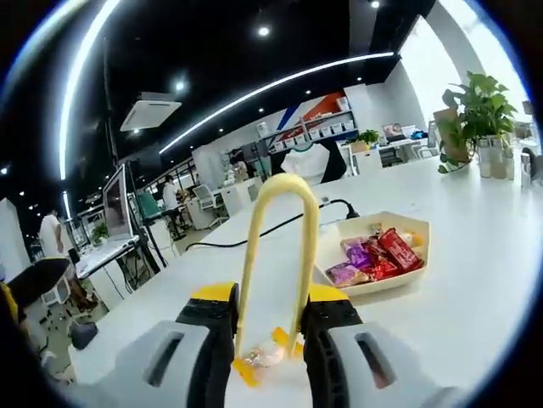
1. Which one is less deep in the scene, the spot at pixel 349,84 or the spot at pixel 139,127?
the spot at pixel 139,127
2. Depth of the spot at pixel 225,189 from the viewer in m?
3.48m
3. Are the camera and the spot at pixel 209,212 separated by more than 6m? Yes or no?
no
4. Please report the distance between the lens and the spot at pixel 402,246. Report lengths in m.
0.18m
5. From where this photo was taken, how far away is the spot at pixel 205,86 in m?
2.77m
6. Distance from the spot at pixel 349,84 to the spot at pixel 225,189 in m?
4.43m
